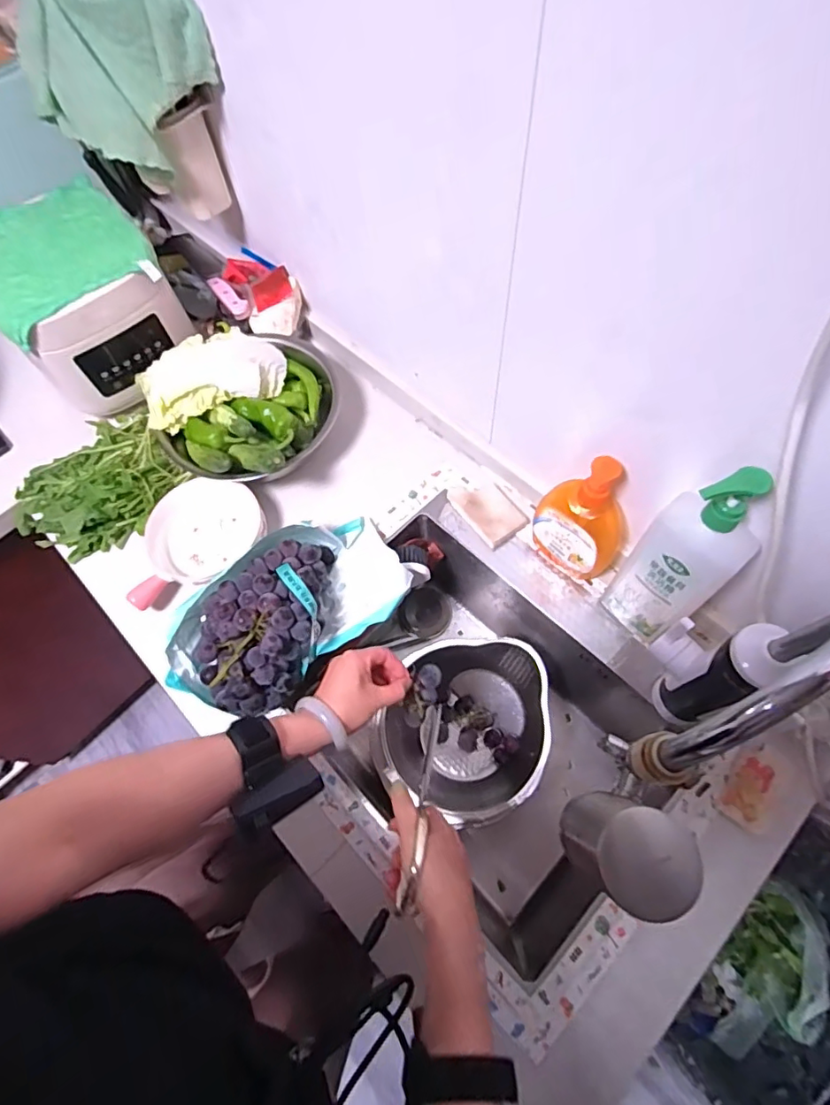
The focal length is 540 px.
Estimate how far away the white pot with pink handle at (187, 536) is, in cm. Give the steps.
Opposite edges: (126, 600), (250, 490)
Actual size ~ 23.2 cm
Size in the image = sqrt((250 - 126)**2 + (600 - 490)**2) = 166 px
Distance from the camera = focal length * actual size / size in the image = 540 * 23.2 / 166 = 75.5 cm
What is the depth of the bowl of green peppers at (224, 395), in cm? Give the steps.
Opposite edges: (138, 386), (335, 387)
Actual size ~ 28.9 cm
Size in the image = sqrt((335 - 138)**2 + (387 - 386)**2) = 197 px
Distance from the camera = focal length * actual size / size in the image = 540 * 28.9 / 197 = 79.2 cm
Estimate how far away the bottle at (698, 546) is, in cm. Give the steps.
Opposite edges: (619, 622), (769, 472)
Actual size ~ 22.2 cm
Size in the image = sqrt((769 - 619)**2 + (622 - 472)**2) = 212 px
Distance from the camera = focal length * actual size / size in the image = 540 * 22.2 / 212 = 56.5 cm
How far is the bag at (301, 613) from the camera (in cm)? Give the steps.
Opposite edges: (185, 693), (368, 520)
Actual size ~ 30.8 cm
Size in the image = sqrt((368 - 185)**2 + (693 - 520)**2) = 252 px
Distance from the camera = focal length * actual size / size in the image = 540 * 30.8 / 252 = 66.0 cm
